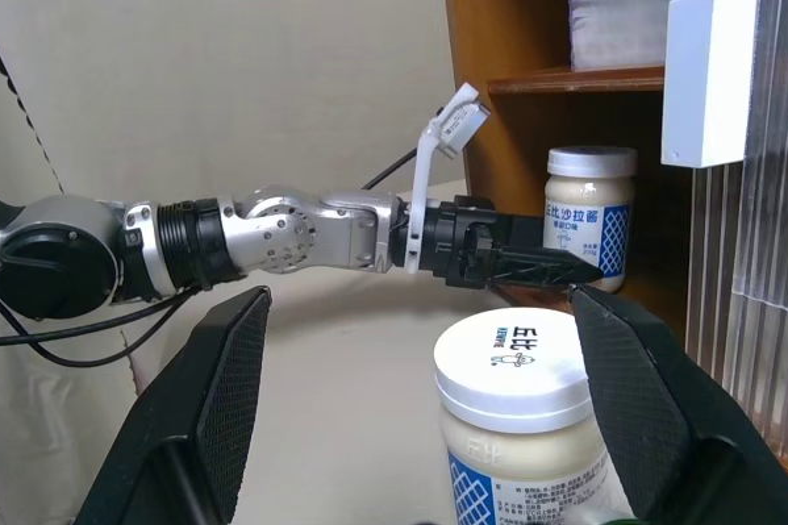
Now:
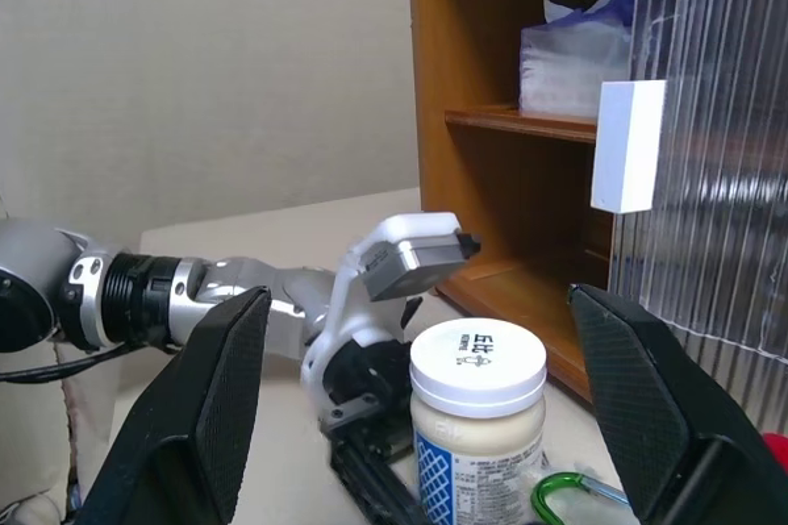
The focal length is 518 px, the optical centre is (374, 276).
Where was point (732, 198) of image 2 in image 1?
out of view
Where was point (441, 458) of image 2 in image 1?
[478, 483]
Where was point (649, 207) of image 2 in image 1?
[741, 157]
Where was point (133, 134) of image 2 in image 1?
[186, 145]
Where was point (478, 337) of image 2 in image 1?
[518, 330]
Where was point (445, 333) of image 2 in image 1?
[477, 326]
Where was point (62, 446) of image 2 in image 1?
hidden
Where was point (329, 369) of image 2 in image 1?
moved
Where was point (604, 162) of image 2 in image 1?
[676, 104]
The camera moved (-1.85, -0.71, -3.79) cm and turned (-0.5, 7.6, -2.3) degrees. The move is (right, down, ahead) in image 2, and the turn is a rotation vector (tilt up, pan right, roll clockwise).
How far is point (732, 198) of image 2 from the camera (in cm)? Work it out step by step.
In image 1: out of view, so can't triangulate
Estimated depth ≈ 19.8 cm
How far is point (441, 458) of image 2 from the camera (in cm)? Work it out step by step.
In image 1: (478, 483)
Lens distortion: small
Without the rotation = (478, 483) rotated by (0.5, -7.6, 2.3) degrees = (400, 477)
Shift in x = 400 − 441 = -41 px
Pixels from centre = 400 − 374 = 26 px
Depth = (focal length × move right − pixels from centre × move ahead) / shift = (518 × (-1.85) − 26 × (-3.79)) / (-41) = (-958.3 − (-98.54)) / (-41) = -859.76 / (-41) = 21.0 cm
